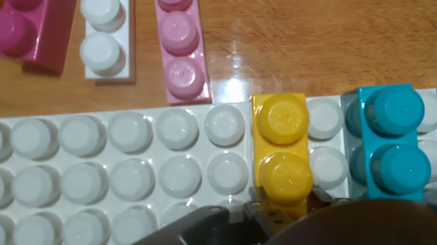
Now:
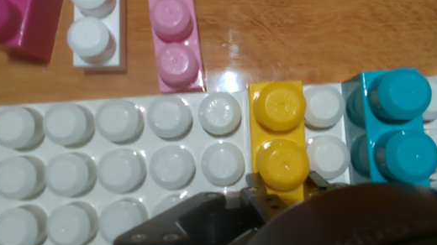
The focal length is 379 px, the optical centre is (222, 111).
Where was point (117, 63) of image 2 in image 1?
[127, 75]
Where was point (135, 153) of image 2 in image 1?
[144, 163]
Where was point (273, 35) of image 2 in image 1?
[275, 47]
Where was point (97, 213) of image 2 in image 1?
[109, 220]
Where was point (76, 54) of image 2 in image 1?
[88, 68]
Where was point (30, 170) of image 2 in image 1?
[46, 179]
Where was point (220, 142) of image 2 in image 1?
[225, 152]
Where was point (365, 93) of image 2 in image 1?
[363, 108]
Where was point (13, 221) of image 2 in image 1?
[31, 226]
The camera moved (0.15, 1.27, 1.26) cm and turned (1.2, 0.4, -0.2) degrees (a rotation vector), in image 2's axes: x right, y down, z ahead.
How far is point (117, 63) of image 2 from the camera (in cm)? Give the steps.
In image 1: (127, 75)
Lens distortion: small
With the camera's turn undone = (127, 75) rotated by (-1.2, -0.4, 0.2) degrees = (124, 83)
Disparity in y = 83 − 63 = 20 px
Pixels from centre = 83 − 111 = -28 px
Depth = (focal length × move down − pixels from centre × move ahead) / disparity = (379 × 1.27 − (-28) × 1.26) / 20 = (481.33 − (-35.28)) / 20 = 516.61 / 20 = 25.8 cm
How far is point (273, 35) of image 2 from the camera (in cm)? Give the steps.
In image 1: (275, 47)
Lens distortion: small
With the camera's turn undone = (275, 47) rotated by (-1.2, -0.4, 0.2) degrees = (272, 55)
Disparity in y = 55 − 35 = 20 px
Pixels from centre = 55 − 111 = -56 px
Depth = (focal length × move down − pixels from centre × move ahead) / disparity = (379 × 1.27 − (-56) × 1.26) / 20 = (481.33 − (-70.56)) / 20 = 551.89 / 20 = 27.6 cm
